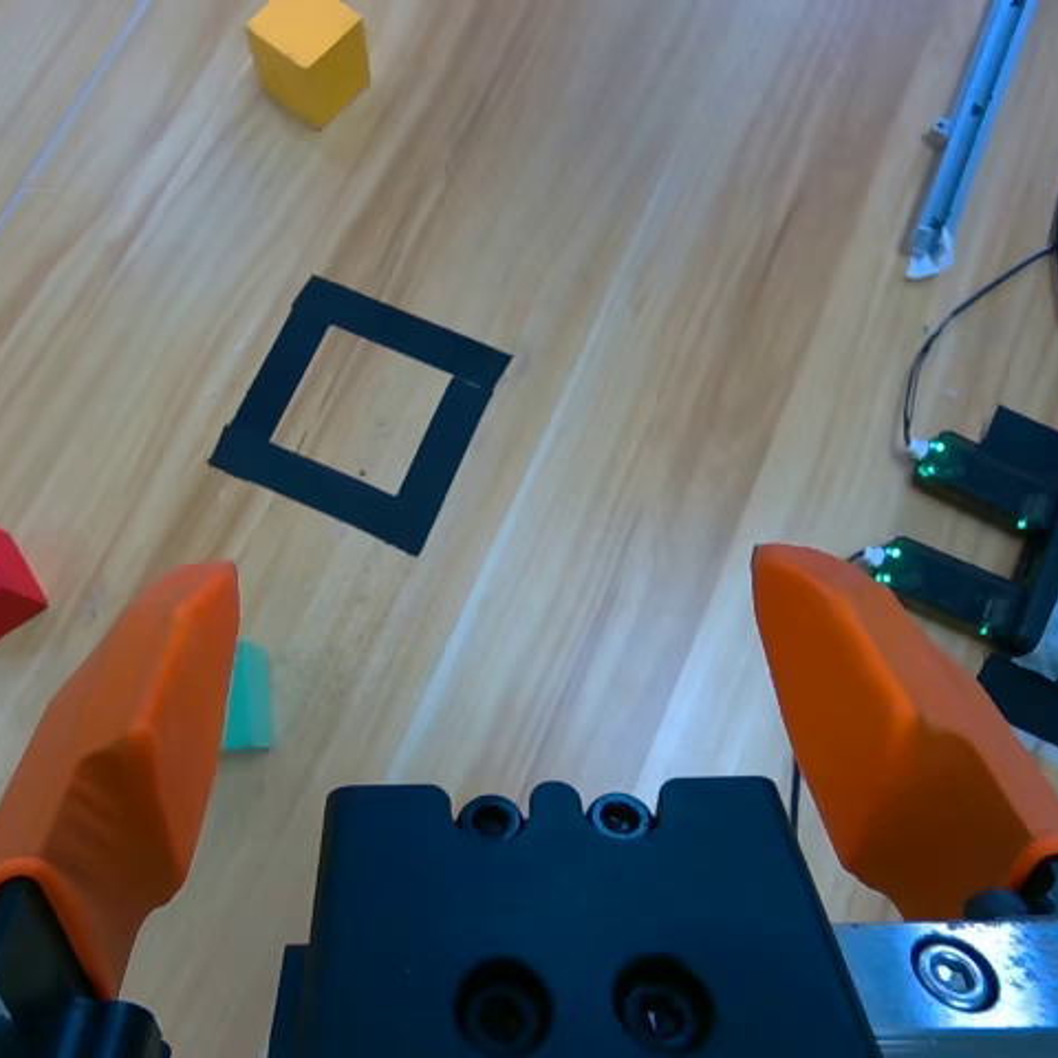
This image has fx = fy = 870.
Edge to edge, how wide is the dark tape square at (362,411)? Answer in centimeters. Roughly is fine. Maybe 10 cm.
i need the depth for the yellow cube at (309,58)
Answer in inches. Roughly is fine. Somewhere near 15 in.
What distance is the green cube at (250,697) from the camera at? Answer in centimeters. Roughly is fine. 34 cm or so.
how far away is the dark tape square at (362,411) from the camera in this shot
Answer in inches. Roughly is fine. 15 in.
